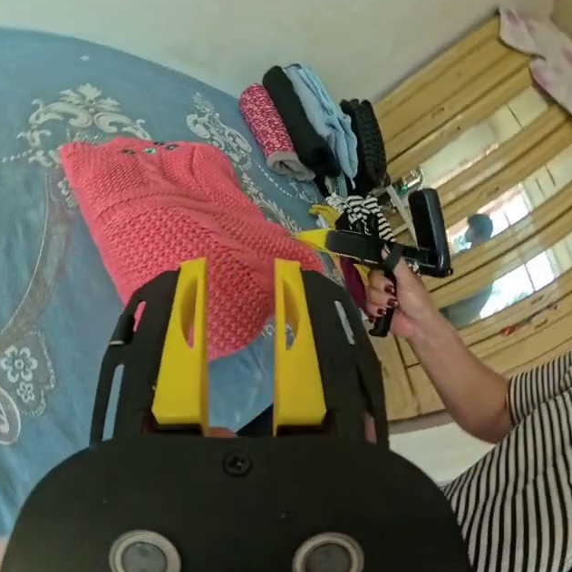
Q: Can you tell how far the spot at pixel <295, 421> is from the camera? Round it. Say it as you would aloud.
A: Seven centimetres.
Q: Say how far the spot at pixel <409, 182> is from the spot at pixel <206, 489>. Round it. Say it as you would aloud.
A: One hundred seventy-three centimetres.
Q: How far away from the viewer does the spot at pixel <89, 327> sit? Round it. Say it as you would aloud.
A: Twenty-three centimetres.
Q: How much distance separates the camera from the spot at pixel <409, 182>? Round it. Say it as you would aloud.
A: One hundred forty-two centimetres.
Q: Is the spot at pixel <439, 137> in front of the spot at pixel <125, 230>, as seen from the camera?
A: No.
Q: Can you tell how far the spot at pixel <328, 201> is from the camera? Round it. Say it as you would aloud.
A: Eighty-six centimetres.
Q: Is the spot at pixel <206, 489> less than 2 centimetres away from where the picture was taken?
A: No.
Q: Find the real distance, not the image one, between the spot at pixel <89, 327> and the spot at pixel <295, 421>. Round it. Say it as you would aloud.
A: Twenty-eight centimetres.
